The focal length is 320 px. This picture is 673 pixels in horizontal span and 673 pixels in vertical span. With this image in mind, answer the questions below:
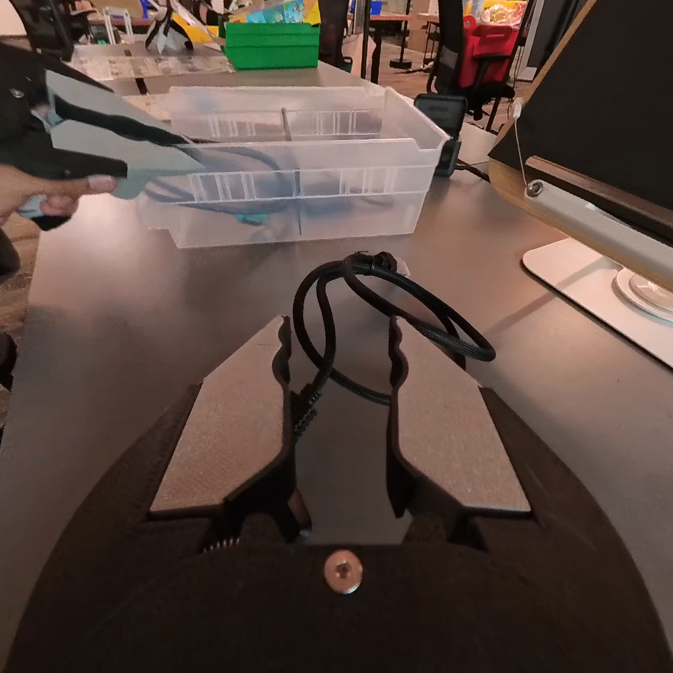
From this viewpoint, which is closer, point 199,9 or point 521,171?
point 521,171

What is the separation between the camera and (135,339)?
264 millimetres

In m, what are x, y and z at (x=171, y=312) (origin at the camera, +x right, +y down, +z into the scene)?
(-0.144, -0.020, 0.288)

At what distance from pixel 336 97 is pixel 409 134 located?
130 mm

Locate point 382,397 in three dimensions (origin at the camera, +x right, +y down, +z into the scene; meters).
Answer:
(0.031, 0.041, 0.212)

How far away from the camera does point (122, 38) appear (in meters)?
1.425

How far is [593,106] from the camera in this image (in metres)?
0.240

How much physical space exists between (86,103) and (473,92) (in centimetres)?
263.0

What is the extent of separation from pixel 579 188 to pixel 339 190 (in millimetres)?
197

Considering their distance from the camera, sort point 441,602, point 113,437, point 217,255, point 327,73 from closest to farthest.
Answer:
point 441,602 < point 113,437 < point 217,255 < point 327,73

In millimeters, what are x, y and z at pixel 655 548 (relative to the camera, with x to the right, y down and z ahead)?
(172, 115, 167)

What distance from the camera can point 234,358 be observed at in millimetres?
104

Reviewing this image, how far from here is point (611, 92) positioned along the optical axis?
0.764ft

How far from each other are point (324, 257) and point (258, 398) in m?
0.282

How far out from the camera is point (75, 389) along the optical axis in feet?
0.757

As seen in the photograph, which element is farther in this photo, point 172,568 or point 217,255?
point 217,255

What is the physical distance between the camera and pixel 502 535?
0.185 feet

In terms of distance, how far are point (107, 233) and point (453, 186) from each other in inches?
18.00

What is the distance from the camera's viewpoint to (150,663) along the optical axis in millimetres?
40

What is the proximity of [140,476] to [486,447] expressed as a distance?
0.076 meters

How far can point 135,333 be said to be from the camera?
0.269 meters

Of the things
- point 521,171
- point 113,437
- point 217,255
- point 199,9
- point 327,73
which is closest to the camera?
point 113,437

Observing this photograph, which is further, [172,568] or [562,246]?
[562,246]
